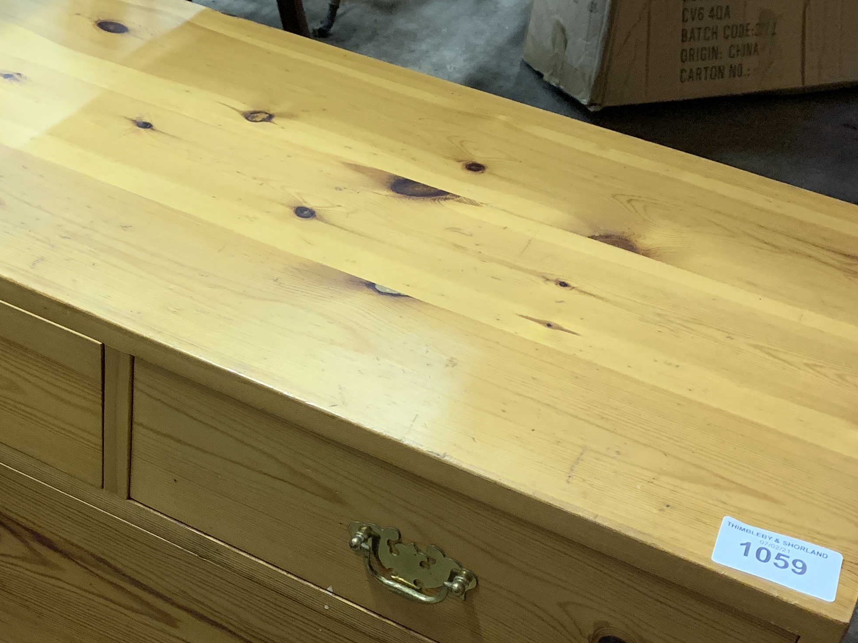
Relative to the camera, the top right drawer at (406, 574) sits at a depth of 98 cm.
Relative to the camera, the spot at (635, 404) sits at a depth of 96 cm.
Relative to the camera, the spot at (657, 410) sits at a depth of 96 cm.
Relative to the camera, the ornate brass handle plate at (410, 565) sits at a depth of 98 cm.
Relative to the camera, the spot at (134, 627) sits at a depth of 116 cm.
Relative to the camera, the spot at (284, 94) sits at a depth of 121 cm.
